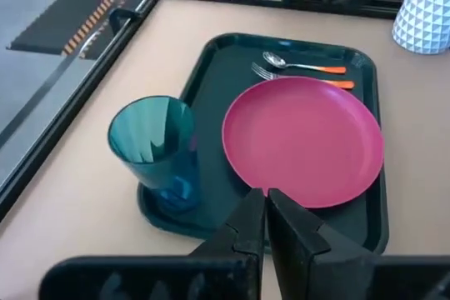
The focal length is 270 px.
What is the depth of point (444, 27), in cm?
59.4
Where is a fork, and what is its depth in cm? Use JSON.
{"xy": [347, 84], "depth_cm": 56.9}
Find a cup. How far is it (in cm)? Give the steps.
Location: (150, 136)
Edges: (147, 97), (157, 200)
Span in the image = √((157 − 147)² + (200 − 97)²) = 103 px
Physical span ≈ 13.8 cm
Depth = focal length × physical span / span in the image = 270 × 13.8 / 103 = 36.2 cm
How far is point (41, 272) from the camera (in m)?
0.360
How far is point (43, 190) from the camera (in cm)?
42.8
